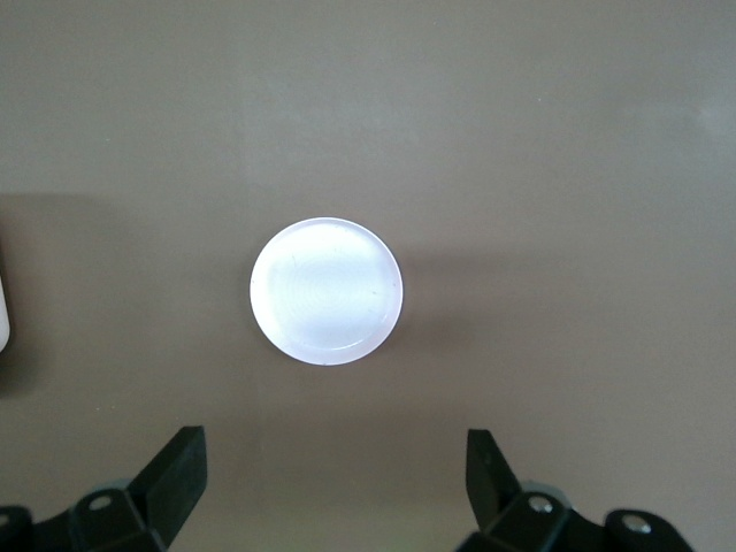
**Question:** Before grasping the plate near column 326, row 281, what lateral and vertical alignment move is needed?
**Answer:** left: 0.042 m and up: 0.010 m

**Question:** Advance the TCP 0.31 m along its approach direction: would it remain short of the plate near column 326, row 281?
**Answer:** yes

